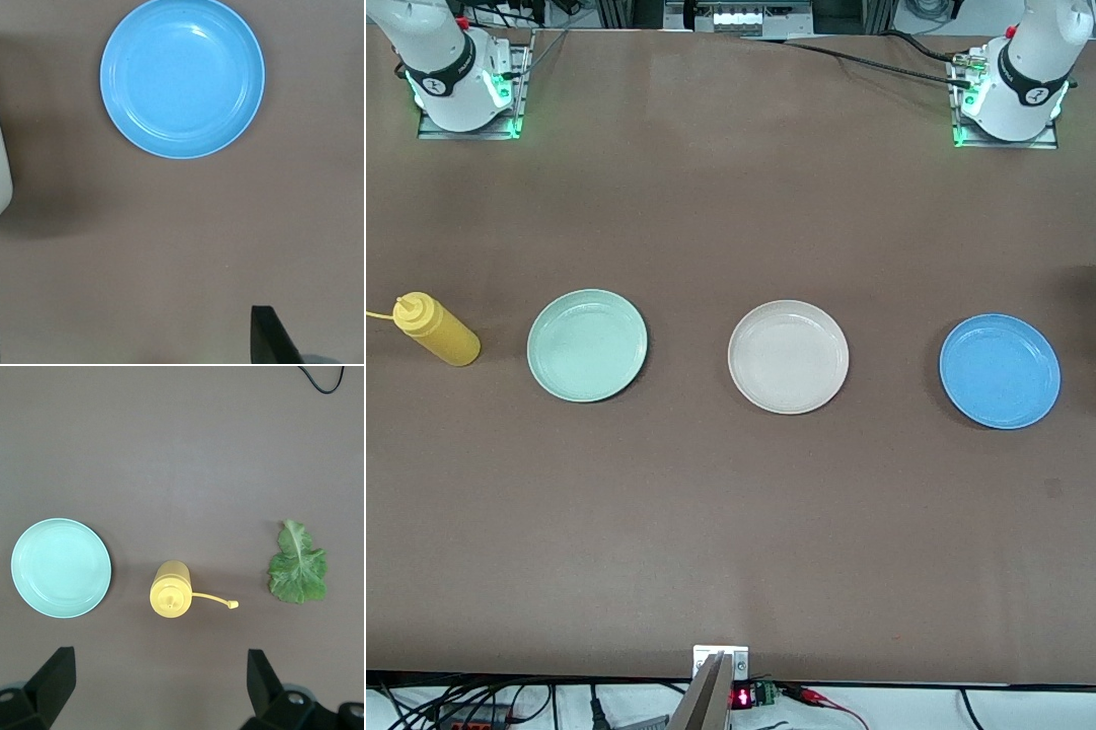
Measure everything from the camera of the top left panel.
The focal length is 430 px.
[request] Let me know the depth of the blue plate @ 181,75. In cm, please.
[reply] About 52.4 centimeters.
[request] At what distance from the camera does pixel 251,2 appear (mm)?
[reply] I'd estimate 506 millimeters.
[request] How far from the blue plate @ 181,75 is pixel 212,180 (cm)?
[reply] My estimate is 14.8 centimeters.
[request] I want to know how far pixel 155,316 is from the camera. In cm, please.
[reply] Looks like 65.3 centimeters.
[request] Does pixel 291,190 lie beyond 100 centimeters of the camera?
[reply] Nope.
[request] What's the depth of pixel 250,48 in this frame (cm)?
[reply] Somewhere near 50.9 centimeters.
